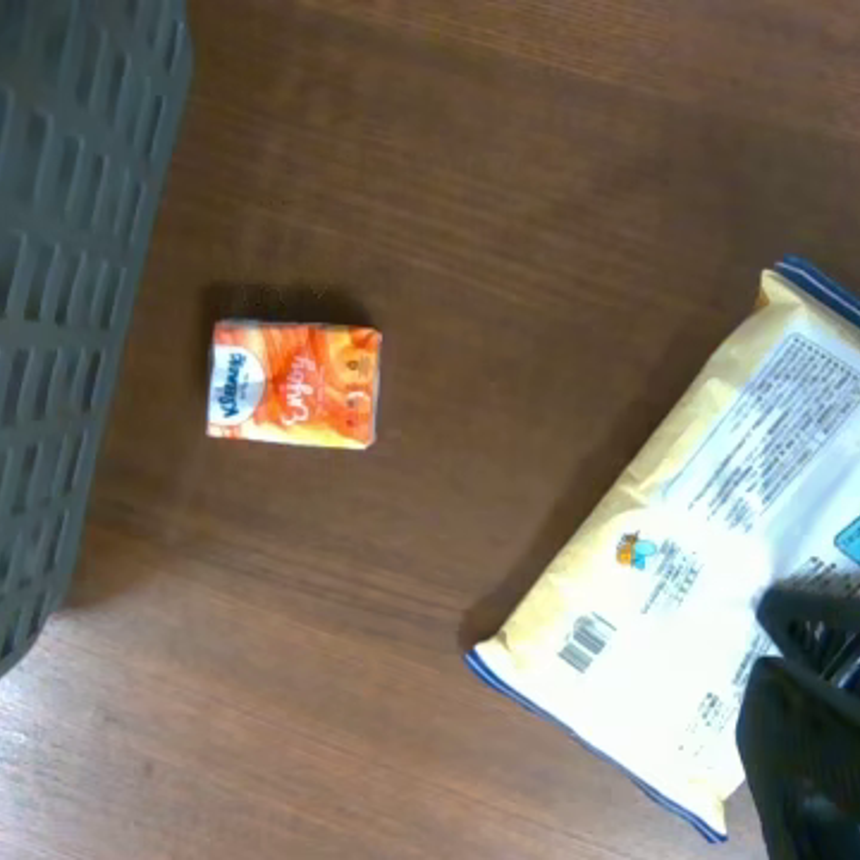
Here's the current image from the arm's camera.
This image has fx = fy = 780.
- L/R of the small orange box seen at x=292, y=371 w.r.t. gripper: left
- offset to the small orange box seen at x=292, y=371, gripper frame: left 3.2 cm, then down 5.5 cm, then forward 24.9 cm
